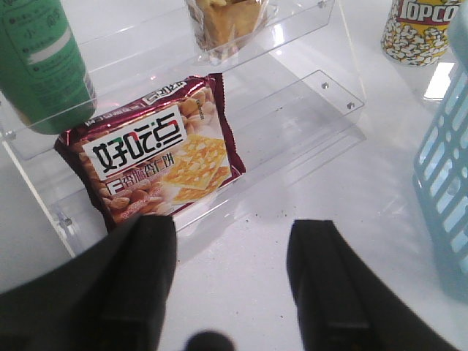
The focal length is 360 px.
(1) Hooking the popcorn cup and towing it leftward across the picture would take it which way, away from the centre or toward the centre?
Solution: Toward the centre
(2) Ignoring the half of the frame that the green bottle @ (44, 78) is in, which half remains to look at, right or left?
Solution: Right
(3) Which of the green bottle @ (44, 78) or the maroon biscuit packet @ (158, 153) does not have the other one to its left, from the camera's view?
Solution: The green bottle
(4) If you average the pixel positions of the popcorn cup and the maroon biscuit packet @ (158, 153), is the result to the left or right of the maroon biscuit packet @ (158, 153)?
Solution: Right
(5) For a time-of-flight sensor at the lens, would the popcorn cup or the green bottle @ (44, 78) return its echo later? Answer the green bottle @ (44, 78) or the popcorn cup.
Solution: The popcorn cup
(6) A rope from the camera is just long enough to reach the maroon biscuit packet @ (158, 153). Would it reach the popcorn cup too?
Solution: No
